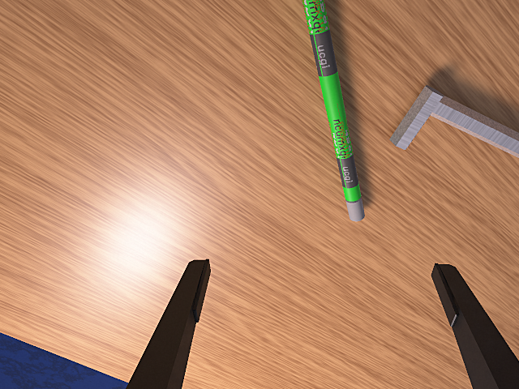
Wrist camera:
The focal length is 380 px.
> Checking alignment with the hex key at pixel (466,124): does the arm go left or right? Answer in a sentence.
Relative to the end effector, the hex key at pixel (466,124) falls on the right.
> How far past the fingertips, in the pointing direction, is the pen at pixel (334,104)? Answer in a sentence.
Counting only the direction the gripper points, the pen at pixel (334,104) is ahead of the jaw tips by 7.2 centimetres.
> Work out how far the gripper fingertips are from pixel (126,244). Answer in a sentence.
The distance separating pixel (126,244) from the fingertips is 14.5 centimetres.
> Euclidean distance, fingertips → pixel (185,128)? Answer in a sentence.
From the fingertips, the distance to pixel (185,128) comes to 10.0 centimetres.
